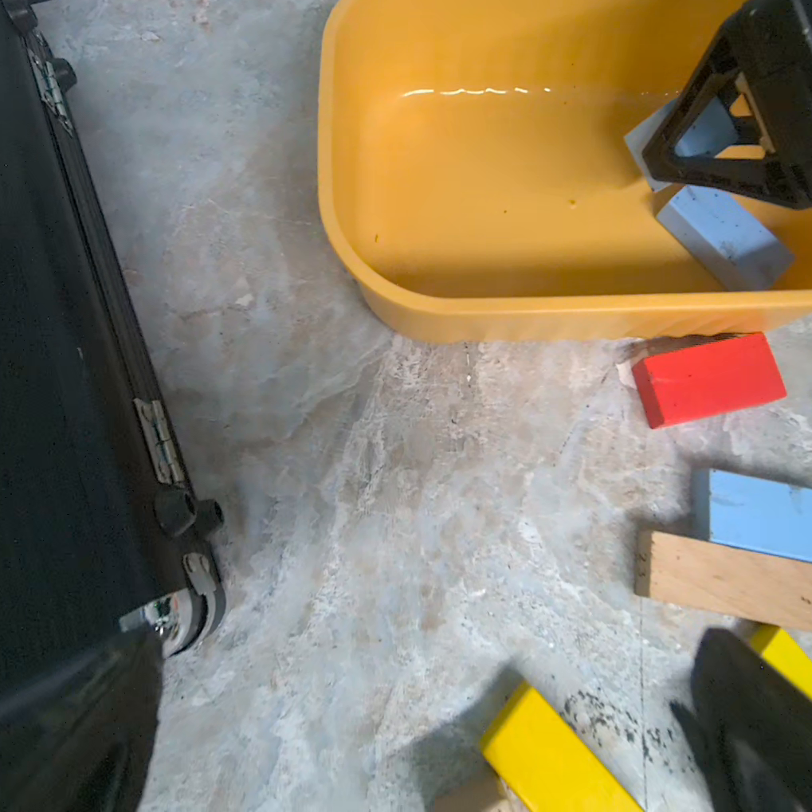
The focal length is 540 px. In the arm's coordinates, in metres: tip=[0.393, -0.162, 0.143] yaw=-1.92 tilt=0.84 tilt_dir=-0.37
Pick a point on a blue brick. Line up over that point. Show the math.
Blue brick: pixel (722, 238)
Spot straight below the gripper: (416, 598)
Offset right in the image ≈ 0.148 m
Offset up in the image ≈ 0.151 m
Image right, in the arm's axes = (cos(yaw), sin(yaw)) = (cos(-1.92), sin(-1.92)) = (-0.342, -0.940)
Image up, in the arm's axes = (-sin(yaw), cos(yaw)) = (0.940, -0.342)
Move = offset right · image right + offset up · image up = 0.148 · (-0.342, -0.940) + 0.151 · (0.940, -0.342) = (0.091, -0.191) m
New position = tip + move = (0.393, -0.162) + (0.091, -0.191) = (0.484, -0.353) m
Distance to move = √(0.091² + (-0.191)²) = 0.212 m
Already lined up (within 0.02 m)? 0.212 ≥ 0.02, so no
